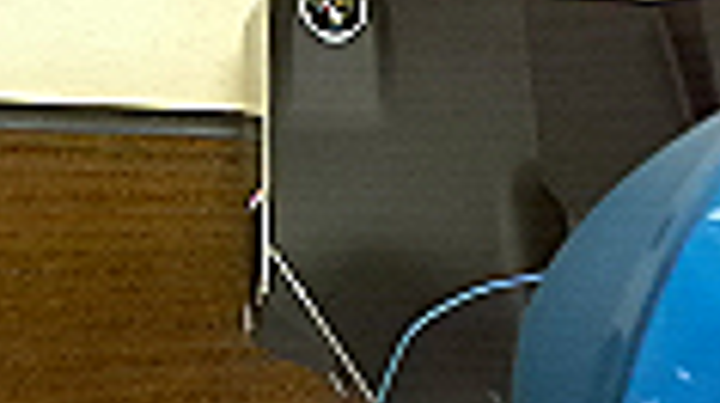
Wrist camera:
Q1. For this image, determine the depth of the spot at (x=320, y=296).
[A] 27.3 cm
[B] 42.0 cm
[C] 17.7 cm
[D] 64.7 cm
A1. [B] 42.0 cm

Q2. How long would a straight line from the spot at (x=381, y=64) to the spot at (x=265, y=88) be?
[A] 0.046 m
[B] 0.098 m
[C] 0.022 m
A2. [B] 0.098 m

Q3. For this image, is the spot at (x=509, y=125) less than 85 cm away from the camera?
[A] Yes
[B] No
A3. [A] Yes

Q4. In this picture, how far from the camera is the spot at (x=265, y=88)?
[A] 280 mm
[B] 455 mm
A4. [B] 455 mm

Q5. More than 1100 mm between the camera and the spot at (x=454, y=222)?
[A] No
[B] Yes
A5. [A] No

